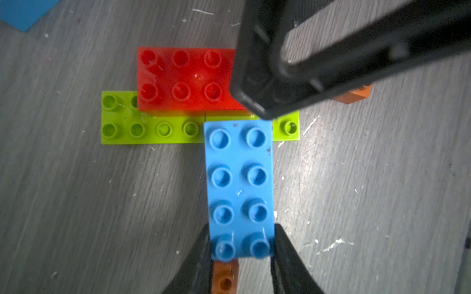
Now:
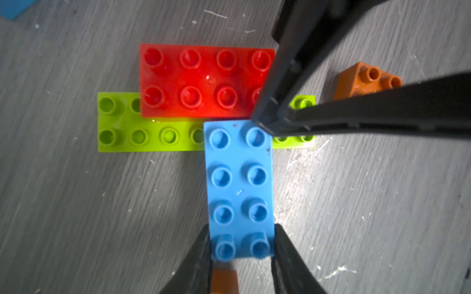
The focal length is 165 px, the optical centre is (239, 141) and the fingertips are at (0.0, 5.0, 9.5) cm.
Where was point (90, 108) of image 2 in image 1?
[95, 104]
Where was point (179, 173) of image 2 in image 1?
[178, 158]
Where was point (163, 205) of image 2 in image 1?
[164, 189]
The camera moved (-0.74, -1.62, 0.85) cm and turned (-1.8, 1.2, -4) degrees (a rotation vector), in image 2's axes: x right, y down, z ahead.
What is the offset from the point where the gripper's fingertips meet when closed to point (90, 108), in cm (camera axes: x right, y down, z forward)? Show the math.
Same point in image 1: (95, 104)
Lens distortion: small
With the camera's turn undone = (95, 104) rotated by (1.8, -1.2, 4) degrees = (91, 87)
Disparity in y = 87 − 108 = -21 px
Pixels from centre = 87 − 141 = -54 px
Depth = (focal length × move down − pixels from centre × move ahead) ÷ disparity = (165 × (-1.62) − (-54) × 0.85) ÷ (-21) = (-267.3 − (-45.9)) ÷ (-21) = -221.4 ÷ (-21) = 10.5 cm
Right of the camera = (x − centre x) × depth ÷ focal length = (90 − 239) × 10.5 ÷ 165 = -9.5 cm
Down from the camera = (y − centre y) × depth ÷ focal length = (108 − 141) × 10.5 ÷ 165 = -2.1 cm
From the fingertips = (right, down, depth) − fingertips = (-9.5, -2.1, 10.5) − (0.0, 5.0, 9.5) = (-9.5, -7.1, 1.0) cm
If I closed now, would that point be between the fingertips? no
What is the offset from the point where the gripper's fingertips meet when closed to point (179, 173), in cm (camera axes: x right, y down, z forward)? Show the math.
Same point in image 1: (178, 158)
Lens distortion: small
With the camera's turn undone = (178, 158) rotated by (1.8, -1.2, 4) degrees = (173, 148)
Disparity in y = 148 − 173 = -25 px
Pixels from centre = 148 − 141 = 7 px
Depth = (focal length × move down − pixels from centre × move ahead) ÷ disparity = (165 × (-1.62) − 7 × 0.85) ÷ (-25) = (-267.3 − 5.95) ÷ (-25) = -273.25 ÷ (-25) = 10.9 cm
Right of the camera = (x − centre x) × depth ÷ focal length = (179 − 239) × 10.9 ÷ 165 = -4.0 cm
Down from the camera = (y − centre y) × depth ÷ focal length = (173 − 141) × 10.9 ÷ 165 = 2.1 cm
From the fingertips = (right, down, depth) − fingertips = (-4.0, 2.1, 10.9) − (0.0, 5.0, 9.5) = (-4.0, -2.9, 1.4) cm
If I closed now, would that point be between the fingertips? no
